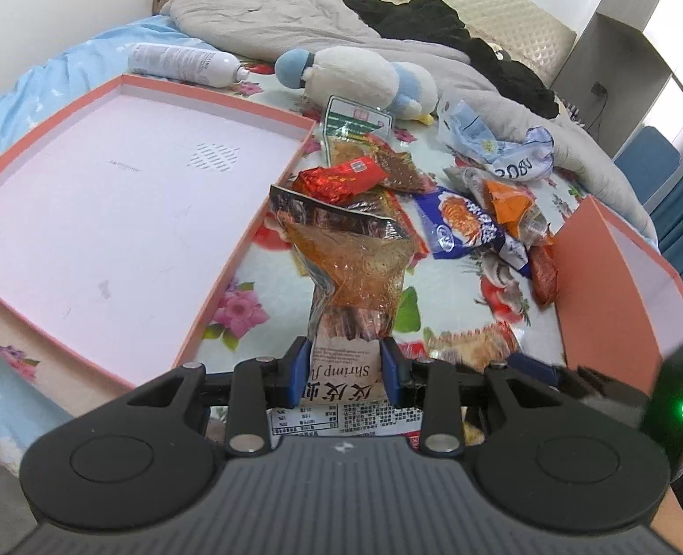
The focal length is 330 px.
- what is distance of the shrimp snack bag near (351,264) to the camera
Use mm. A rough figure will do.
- 159 mm.
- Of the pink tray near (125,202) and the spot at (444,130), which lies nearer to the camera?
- The pink tray near (125,202).
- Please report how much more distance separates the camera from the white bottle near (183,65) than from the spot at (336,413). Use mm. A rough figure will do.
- 247 mm.
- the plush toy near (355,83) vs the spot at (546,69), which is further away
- The spot at (546,69).
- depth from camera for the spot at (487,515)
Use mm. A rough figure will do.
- 39 mm.
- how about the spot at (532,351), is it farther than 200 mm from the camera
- Yep.
